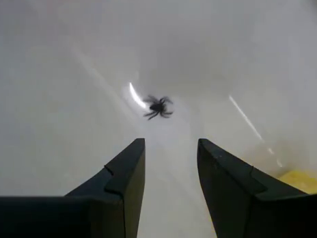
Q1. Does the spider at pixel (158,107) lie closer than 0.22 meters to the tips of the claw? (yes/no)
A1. yes

